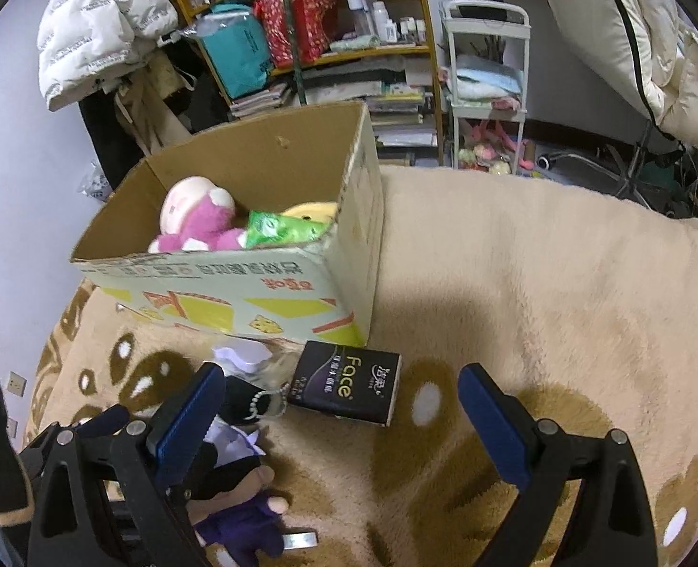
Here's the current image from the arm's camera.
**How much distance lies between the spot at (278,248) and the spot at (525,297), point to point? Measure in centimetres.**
~17.7 centimeters.

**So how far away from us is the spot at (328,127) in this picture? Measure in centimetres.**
~20.4 centimeters.

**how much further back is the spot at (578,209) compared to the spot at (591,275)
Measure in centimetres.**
~4.1 centimeters.

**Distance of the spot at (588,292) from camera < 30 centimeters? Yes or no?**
Yes.

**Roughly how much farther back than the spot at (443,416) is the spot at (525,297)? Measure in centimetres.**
~2.5 centimeters.

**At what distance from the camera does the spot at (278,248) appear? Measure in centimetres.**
~11.3 centimeters.

